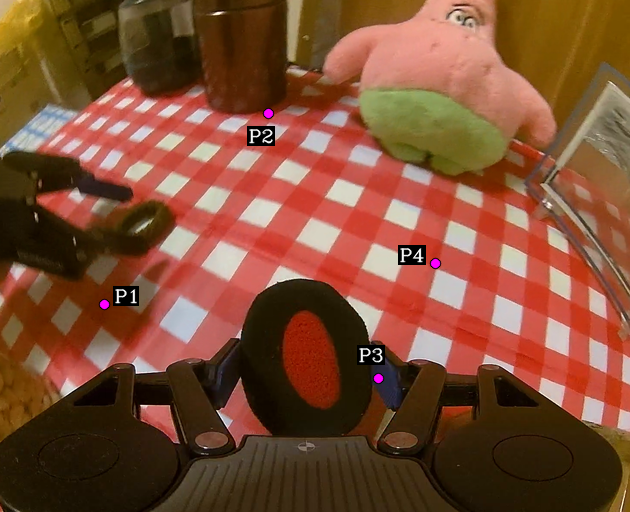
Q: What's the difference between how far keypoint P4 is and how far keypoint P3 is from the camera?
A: Approx. 11.6 cm.
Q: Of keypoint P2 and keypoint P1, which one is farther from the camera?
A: Keypoint P2.
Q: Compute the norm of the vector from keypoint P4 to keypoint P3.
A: Approx. 14.2 cm.
